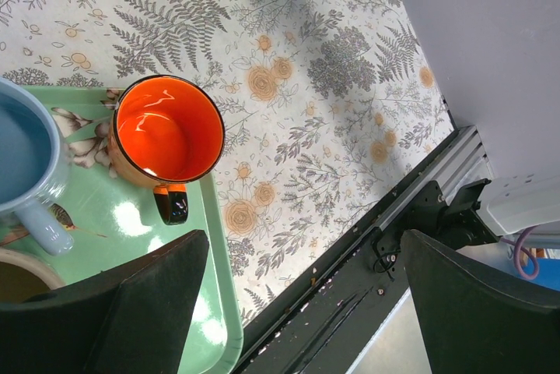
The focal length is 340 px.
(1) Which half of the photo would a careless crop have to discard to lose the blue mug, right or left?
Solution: left
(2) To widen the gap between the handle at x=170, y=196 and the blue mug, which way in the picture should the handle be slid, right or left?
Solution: right
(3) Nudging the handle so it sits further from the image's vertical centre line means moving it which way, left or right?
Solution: left
